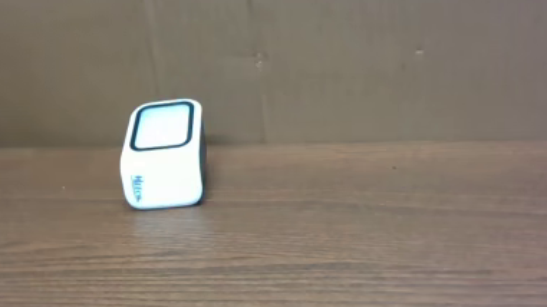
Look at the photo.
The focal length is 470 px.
(1) how far is the spot at (351, 85) from the spot at (0, 178) in real life
Use a full sentence.
Solution: A string stretched from the spot at (0, 178) to the spot at (351, 85) would measure 50.8 centimeters.
(2) how far is the spot at (365, 253) from the spot at (460, 122) in real life
Use a full sentence.
Solution: A string stretched from the spot at (460, 122) to the spot at (365, 253) would measure 26.7 centimeters.
(3) how far is the spot at (185, 55) from the spot at (366, 304) in real life
Use a full sentence.
Solution: A string stretched from the spot at (366, 304) to the spot at (185, 55) would measure 41.3 centimeters.
(4) Is it more than 150 centimeters from the camera to the spot at (351, 85)? Return a boolean.
Solution: False
(5) Say the depth of the spot at (267, 157). Use a full sentence.
Solution: The scene depth at the spot at (267, 157) is 61.3 centimeters.
